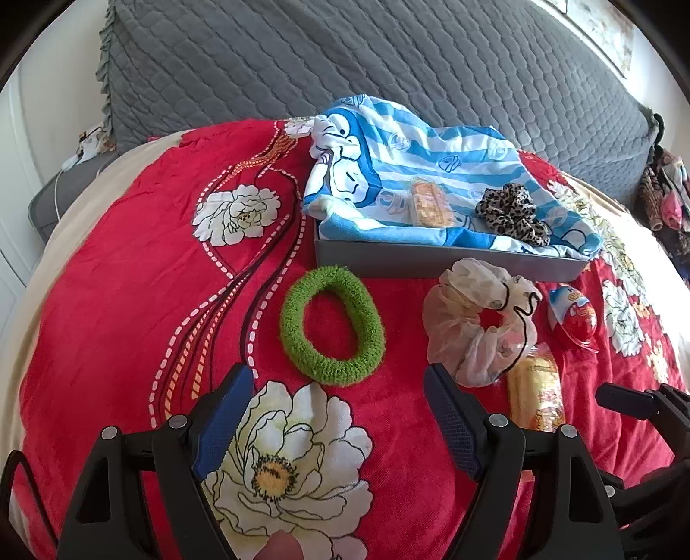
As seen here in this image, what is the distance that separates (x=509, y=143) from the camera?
11.29 inches

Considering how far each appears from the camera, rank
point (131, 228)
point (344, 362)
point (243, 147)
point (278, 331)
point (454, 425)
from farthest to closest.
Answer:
1. point (243, 147)
2. point (131, 228)
3. point (278, 331)
4. point (344, 362)
5. point (454, 425)

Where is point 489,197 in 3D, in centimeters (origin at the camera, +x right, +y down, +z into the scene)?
(16.8, -11.1, 25.4)

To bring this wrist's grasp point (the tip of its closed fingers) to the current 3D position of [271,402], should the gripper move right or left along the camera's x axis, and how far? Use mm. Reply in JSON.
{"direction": "left", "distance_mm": 42}

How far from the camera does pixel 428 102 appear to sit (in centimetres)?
46.7

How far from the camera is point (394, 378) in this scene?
16.4 cm

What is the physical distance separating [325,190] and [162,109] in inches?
21.03

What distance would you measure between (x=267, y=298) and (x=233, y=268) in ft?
0.125

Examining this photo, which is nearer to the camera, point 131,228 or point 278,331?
point 278,331

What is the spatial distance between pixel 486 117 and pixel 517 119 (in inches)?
4.38

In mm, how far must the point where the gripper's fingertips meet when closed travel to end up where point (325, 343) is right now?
45

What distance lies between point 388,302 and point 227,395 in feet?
0.462

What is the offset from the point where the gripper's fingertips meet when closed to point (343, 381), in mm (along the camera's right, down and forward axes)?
(2, 15, 20)

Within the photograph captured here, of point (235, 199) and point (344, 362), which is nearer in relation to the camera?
point (344, 362)

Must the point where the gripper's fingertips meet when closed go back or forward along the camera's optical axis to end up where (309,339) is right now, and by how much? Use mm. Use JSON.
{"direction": "forward", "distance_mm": 44}

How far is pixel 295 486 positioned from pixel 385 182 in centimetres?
32.0

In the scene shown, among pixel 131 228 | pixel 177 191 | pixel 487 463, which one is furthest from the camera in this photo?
pixel 177 191

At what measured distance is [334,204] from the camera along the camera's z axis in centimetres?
16.8

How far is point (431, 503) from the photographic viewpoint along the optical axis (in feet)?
0.369

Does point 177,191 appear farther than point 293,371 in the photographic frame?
Yes

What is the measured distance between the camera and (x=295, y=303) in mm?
174

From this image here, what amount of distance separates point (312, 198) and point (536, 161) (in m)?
0.558

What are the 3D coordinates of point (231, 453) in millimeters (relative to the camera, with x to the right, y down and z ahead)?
(-61, 88, 120)

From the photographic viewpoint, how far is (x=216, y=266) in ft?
0.637

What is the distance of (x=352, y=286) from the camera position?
0.184 m

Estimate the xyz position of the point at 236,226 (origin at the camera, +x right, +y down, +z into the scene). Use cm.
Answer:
(-9.5, -6.3, 22.4)

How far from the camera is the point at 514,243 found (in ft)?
0.648
